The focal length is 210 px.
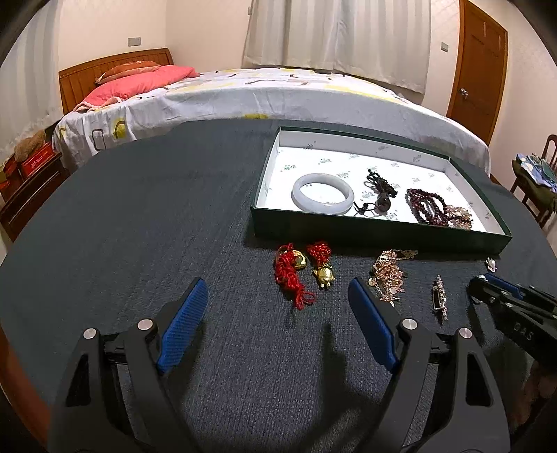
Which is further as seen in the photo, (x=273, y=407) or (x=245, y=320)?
(x=245, y=320)

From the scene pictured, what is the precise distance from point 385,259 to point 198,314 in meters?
0.147

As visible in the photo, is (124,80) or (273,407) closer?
(273,407)

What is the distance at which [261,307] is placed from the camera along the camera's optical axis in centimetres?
14.3

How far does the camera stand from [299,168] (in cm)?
28.2

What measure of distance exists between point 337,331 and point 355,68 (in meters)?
1.982

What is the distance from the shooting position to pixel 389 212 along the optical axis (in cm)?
22.2

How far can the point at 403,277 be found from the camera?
161 mm

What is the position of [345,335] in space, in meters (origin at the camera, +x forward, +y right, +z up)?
(0.128, 0.045, -0.075)

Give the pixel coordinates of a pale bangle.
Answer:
[323, 192]

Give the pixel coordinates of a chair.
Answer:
[543, 196]

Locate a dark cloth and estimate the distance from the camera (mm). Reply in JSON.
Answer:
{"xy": [139, 216], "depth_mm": 209}

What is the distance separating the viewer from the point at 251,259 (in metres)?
0.174

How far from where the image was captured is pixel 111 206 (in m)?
0.220

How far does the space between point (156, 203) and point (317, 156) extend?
0.774 ft

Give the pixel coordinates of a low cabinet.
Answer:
(28,181)

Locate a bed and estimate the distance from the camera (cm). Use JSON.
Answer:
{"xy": [265, 94], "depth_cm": 52.6}

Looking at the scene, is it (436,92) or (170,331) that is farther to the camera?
(436,92)

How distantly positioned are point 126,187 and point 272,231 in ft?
0.771

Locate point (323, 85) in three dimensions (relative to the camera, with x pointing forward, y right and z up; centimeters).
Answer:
(57.8, 14.4, 44.9)

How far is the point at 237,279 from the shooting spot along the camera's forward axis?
0.524 feet

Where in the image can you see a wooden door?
(482,66)

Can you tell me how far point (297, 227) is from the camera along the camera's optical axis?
174mm
